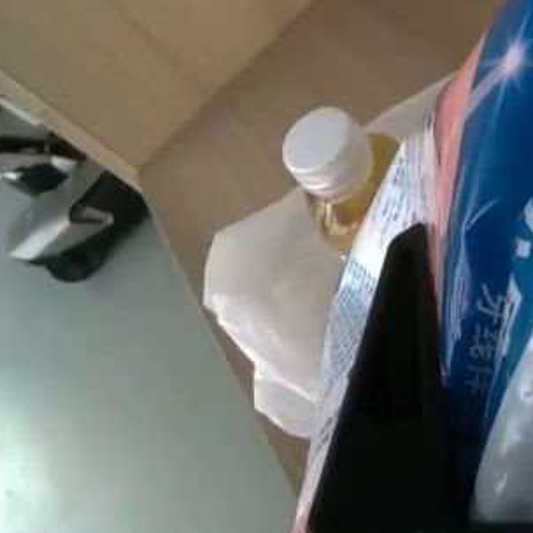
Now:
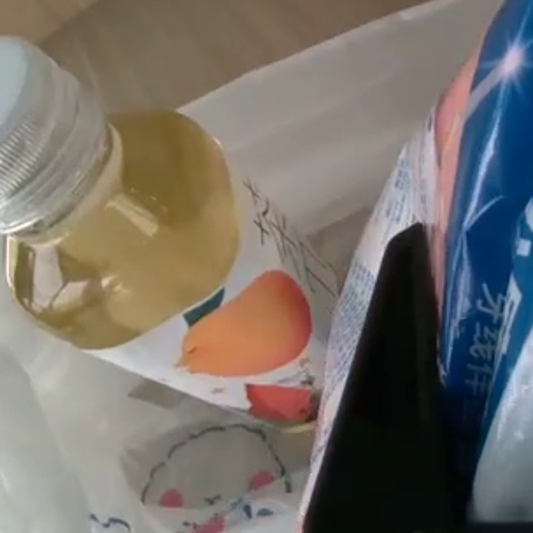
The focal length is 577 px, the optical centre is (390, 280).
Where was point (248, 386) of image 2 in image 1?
hidden
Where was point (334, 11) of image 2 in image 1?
[418, 72]
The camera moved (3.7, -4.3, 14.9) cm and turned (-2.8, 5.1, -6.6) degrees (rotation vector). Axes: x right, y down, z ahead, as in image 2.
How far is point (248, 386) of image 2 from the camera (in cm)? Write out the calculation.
Match in image 1: hidden, so can't triangulate
Depth: about 18.6 cm
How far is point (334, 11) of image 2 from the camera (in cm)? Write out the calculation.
Match in image 1: (418, 72)
Lens distortion: small
Corrected for the turn = (418, 72) rotated by (2.8, -5.1, 6.6) degrees = (393, 42)
Shift in x = 393 - 334 = 59 px
Pixels from centre = 393 - 390 = 3 px
Depth = (focal length * move right - pixels from centre * move ahead) / shift = (577 * 3.7 - 3 * 14.9) / 59 = (2134.9 - 44.7) / 59 = 2090.2 / 59 = 35.4 cm
